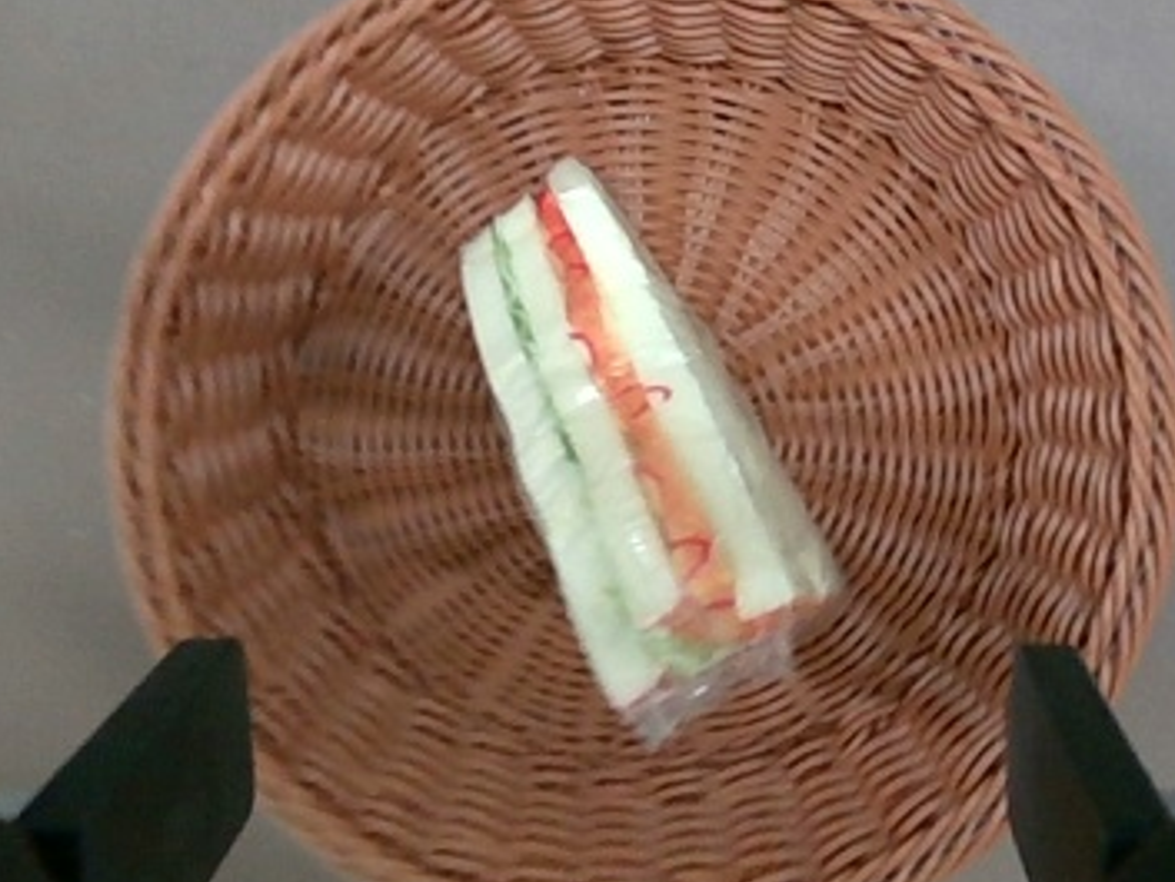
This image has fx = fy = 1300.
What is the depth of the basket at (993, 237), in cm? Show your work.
Real span ≈ 28.8 cm
Edge pixels: (347, 5), (961, 863)
Apparent span = √((961 − 347)² + (863 − 5)²) = 1055 px
Depth = focal length × real span / apparent span = 1300 × 28.8 / 1055 = 35.5 cm
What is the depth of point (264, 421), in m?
0.384
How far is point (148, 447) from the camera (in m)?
0.349
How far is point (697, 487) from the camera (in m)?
0.294
